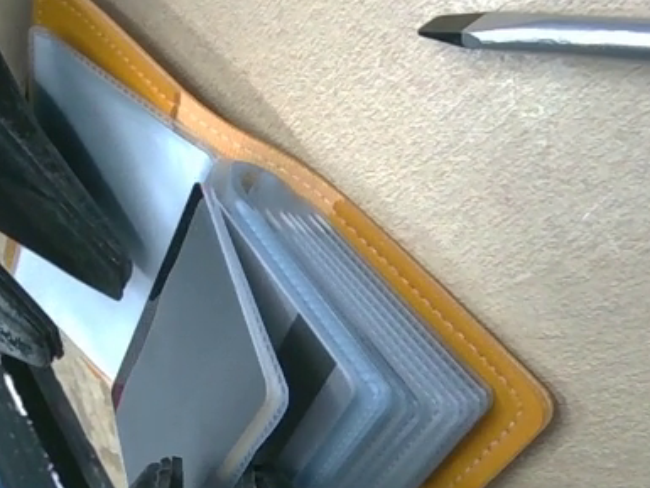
> The point at (345, 390) to the point at (183, 100), how far in inches? Use a full sentence.
The distance separating the point at (345, 390) and the point at (183, 100) is roughly 3.3 inches.
> For this image, determine the depth of the point at (556, 195). [inches] Use a full sentence.
In this image, the depth of the point at (556, 195) is roughly 4.9 inches.
> Of the point at (17, 465) and the point at (183, 100), which lies nearer to the camera? Use a full sentence.
Depth-wise, of the point at (17, 465) and the point at (183, 100), the nearer is the point at (183, 100).
> depth of the point at (115, 198)
[inches] Use a full sentence.
From the look of it, the point at (115, 198) is 7.4 inches from the camera.
> What's the spatial distance between the point at (147, 14) and the point at (115, 198) in inches? Use a full sentence.
Going straight from the point at (147, 14) to the point at (115, 198) covers 1.8 inches.
> Give me the range from the camera to the point at (120, 4). [inches] Use a full sentence.
The point at (120, 4) appears at a camera distance of 7.4 inches.
